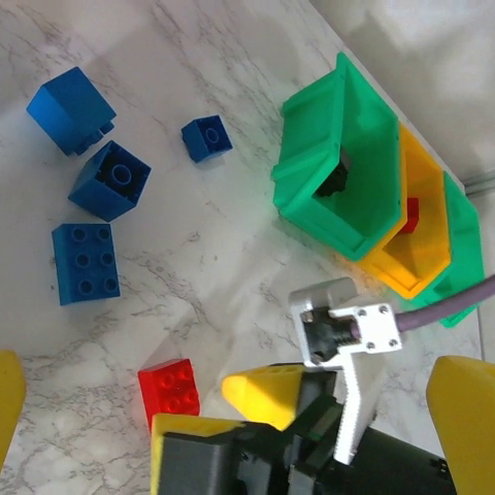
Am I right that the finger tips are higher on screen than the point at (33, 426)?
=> Yes.
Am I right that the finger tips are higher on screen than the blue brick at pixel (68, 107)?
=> No.
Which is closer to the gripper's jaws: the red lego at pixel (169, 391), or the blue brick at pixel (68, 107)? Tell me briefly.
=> The nearer one: the red lego.
